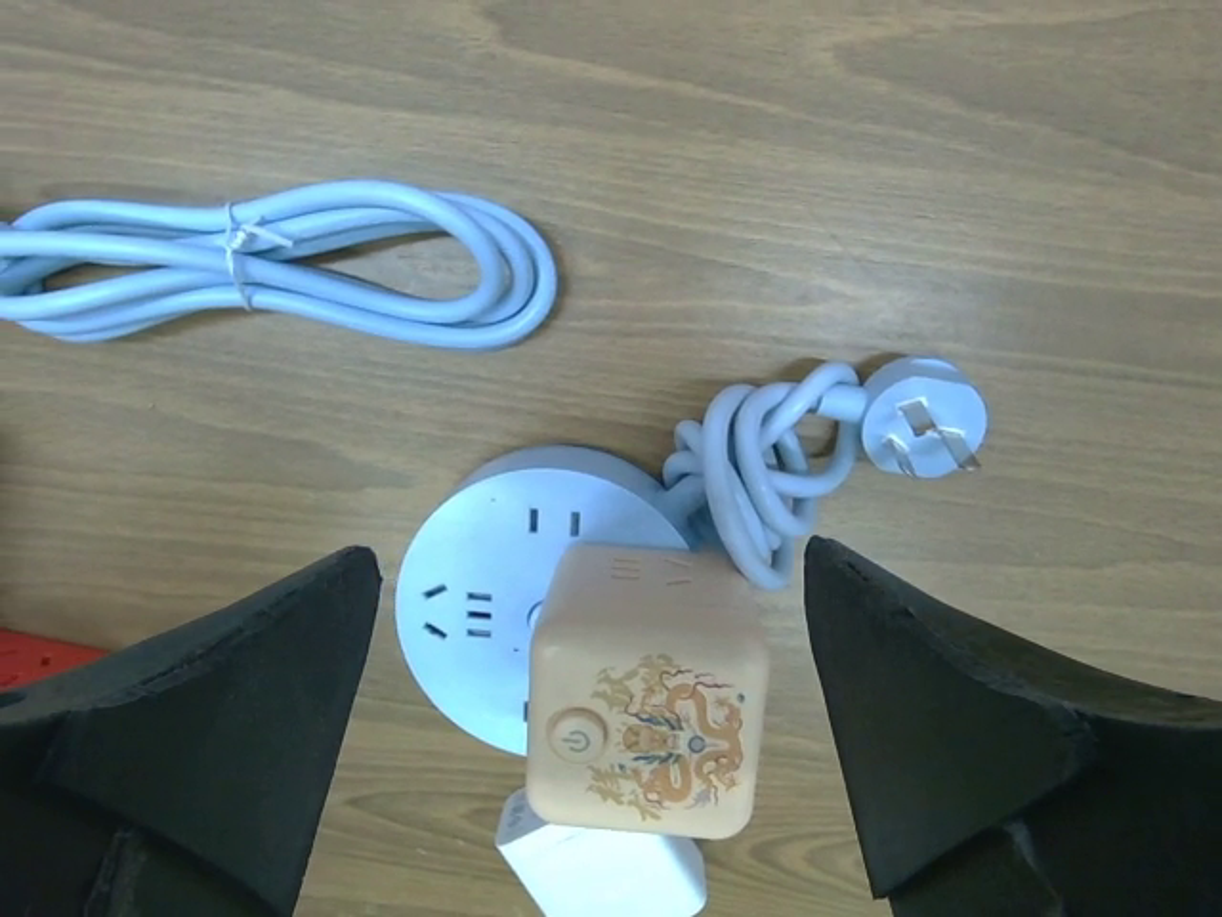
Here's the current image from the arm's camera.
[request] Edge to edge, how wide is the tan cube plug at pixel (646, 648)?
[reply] approx. 5.4cm
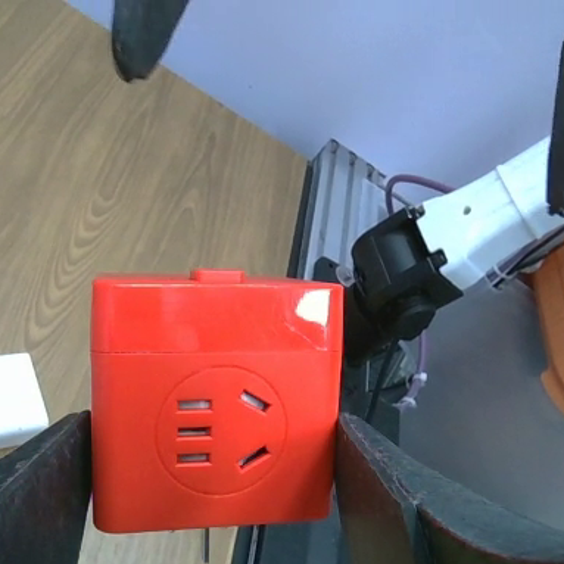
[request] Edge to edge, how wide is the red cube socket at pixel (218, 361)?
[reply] approx. 5.7cm
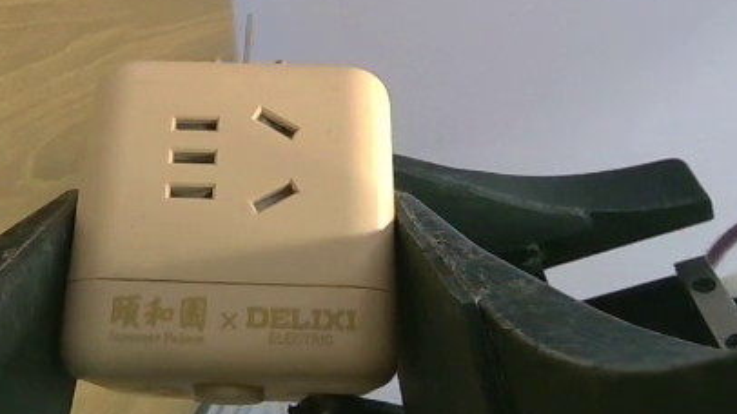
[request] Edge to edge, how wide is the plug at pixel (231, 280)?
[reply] approx. 5.5cm
